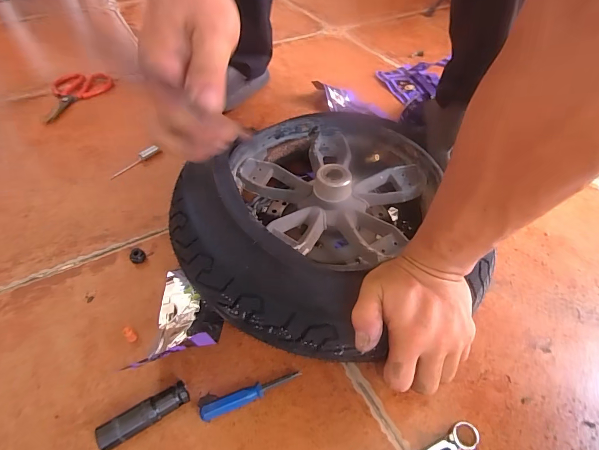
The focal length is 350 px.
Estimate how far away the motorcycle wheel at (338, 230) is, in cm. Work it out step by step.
Opposite edges: (168, 212), (426, 212)
Real span across the line of sight ≈ 31.0 cm
Span in the image = 426 − 168 = 258 px
Distance = focal length × real span / span in the image = 350 × 31.0 / 258 = 42.1 cm
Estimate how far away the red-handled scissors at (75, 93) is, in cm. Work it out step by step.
Opposite edges: (45, 121), (114, 82)
Real span across the line of sight ≈ 16.1 cm
Span in the image = √((114 − 45)² + (121 − 82)²) = 79 px
Distance = focal length × real span / span in the image = 350 × 16.1 / 79 = 71.3 cm
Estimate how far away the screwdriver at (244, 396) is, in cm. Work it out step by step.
Opposite edges: (199, 408), (300, 375)
Real span across the line of sight ≈ 9.9 cm
Span in the image = √((300 − 199)² + (408 − 375)²) = 106 px
Distance = focal length × real span / span in the image = 350 × 9.9 / 106 = 32.7 cm
